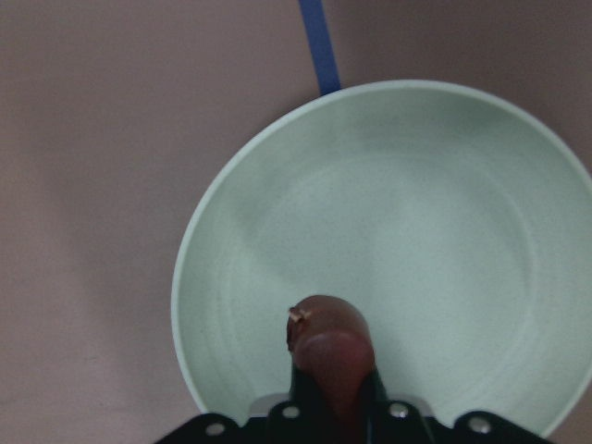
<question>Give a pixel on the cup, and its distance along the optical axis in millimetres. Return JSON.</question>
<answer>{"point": null, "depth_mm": null}</answer>
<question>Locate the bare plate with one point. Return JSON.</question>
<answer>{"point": [415, 193]}</answer>
